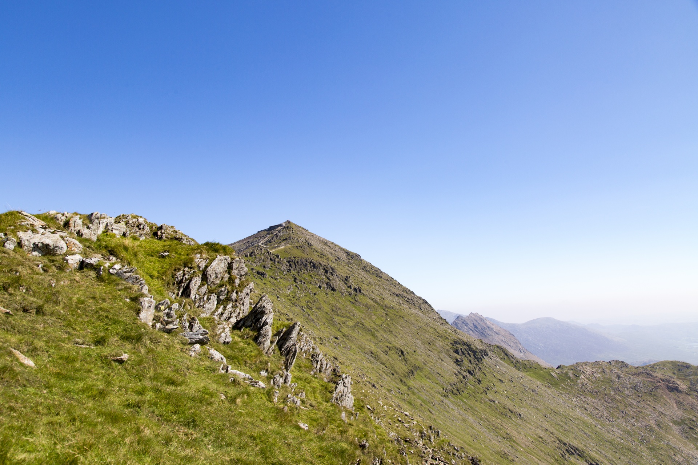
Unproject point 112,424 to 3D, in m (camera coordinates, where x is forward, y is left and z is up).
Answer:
(11.04, 9.32, -7.57)

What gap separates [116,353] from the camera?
52.0 ft

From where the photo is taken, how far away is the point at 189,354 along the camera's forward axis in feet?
67.7

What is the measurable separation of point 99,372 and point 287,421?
1247 centimetres

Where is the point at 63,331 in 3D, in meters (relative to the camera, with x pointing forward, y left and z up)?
(15.59, 15.95, -5.55)

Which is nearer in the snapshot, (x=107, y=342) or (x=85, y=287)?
(x=107, y=342)

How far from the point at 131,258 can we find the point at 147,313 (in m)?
7.39

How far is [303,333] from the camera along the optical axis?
40719 millimetres

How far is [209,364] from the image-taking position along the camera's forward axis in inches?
825

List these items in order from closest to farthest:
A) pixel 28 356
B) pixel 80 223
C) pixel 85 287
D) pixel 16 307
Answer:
pixel 28 356
pixel 16 307
pixel 85 287
pixel 80 223

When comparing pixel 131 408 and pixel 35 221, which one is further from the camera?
pixel 35 221

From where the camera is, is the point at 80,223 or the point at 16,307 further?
the point at 80,223

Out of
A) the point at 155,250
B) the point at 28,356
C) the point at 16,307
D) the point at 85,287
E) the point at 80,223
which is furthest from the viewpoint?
the point at 155,250

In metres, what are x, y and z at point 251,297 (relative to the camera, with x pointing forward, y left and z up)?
(36.91, 12.84, -8.61)

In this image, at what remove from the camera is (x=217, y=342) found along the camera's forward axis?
25656mm

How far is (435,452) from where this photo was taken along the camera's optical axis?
44.7 meters

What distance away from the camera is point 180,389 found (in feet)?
52.6

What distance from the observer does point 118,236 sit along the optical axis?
2728cm

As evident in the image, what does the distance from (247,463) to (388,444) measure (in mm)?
25432

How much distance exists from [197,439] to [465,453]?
7159 cm

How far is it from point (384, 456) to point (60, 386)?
1112 inches

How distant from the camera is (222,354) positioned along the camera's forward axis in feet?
80.5

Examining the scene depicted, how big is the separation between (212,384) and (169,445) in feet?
22.5
